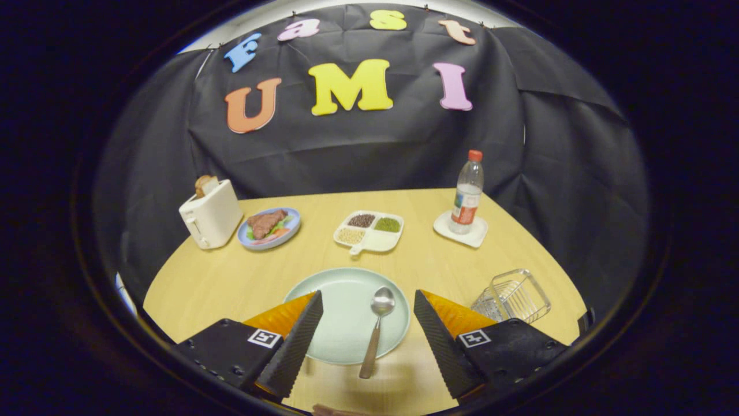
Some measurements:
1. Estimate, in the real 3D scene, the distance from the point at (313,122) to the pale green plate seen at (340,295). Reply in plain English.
The real-world distance between the point at (313,122) and the pale green plate seen at (340,295) is approximately 30.3 inches.
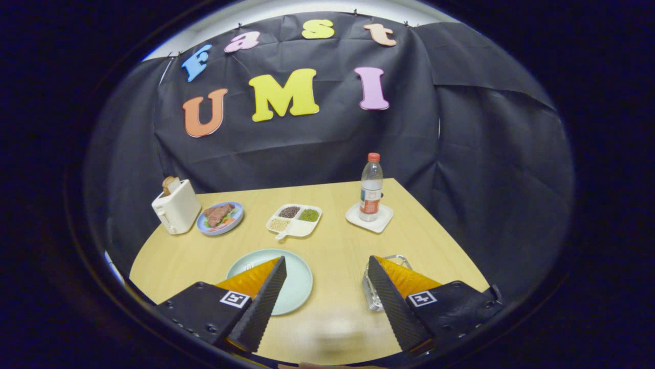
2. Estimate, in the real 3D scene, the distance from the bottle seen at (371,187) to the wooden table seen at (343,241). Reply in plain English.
The real-world distance between the bottle seen at (371,187) and the wooden table seen at (343,241) is approximately 7.4 inches.
